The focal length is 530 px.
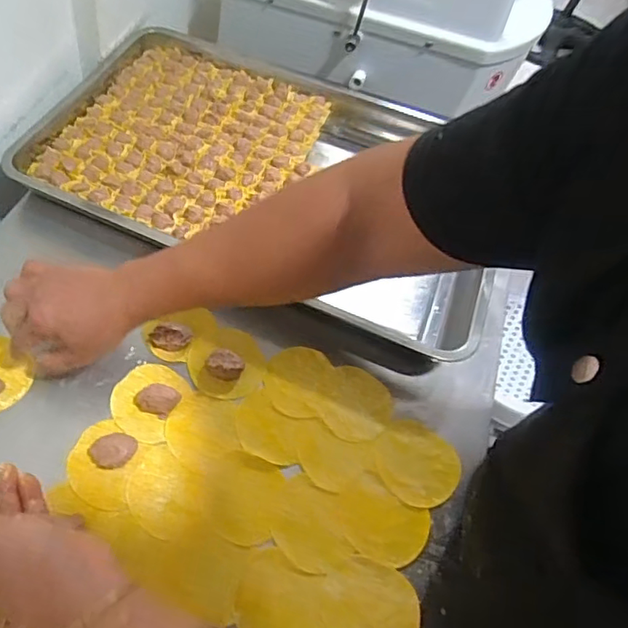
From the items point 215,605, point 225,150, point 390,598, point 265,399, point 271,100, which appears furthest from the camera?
point 271,100

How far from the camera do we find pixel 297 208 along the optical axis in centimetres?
41.6

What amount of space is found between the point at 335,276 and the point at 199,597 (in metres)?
0.290

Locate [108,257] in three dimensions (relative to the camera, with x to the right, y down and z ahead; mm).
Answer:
(-259, -71, 626)

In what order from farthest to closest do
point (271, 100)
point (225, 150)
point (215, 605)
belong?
point (271, 100)
point (225, 150)
point (215, 605)

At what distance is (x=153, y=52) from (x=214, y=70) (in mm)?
100

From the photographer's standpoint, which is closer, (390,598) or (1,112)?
(390,598)

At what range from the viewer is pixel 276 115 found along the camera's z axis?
0.776m

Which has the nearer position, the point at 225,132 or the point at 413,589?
the point at 413,589

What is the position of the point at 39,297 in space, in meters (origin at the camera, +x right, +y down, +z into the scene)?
(-0.248, -0.015, 0.439)

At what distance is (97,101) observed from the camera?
71.5 cm

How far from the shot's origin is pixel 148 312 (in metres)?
0.467

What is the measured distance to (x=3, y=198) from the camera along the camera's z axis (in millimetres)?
694

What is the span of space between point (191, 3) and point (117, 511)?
97.0cm

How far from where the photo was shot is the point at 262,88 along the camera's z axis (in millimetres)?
798

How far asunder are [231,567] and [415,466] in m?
0.210

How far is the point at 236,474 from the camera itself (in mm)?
507

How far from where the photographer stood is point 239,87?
78.9cm

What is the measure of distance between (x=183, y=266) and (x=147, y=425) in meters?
0.171

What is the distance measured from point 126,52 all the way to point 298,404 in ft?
2.003

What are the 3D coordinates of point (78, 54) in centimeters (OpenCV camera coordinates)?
(-34.0, -37.4, 70.8)

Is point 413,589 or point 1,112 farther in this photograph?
point 1,112

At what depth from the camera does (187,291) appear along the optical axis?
0.464 metres
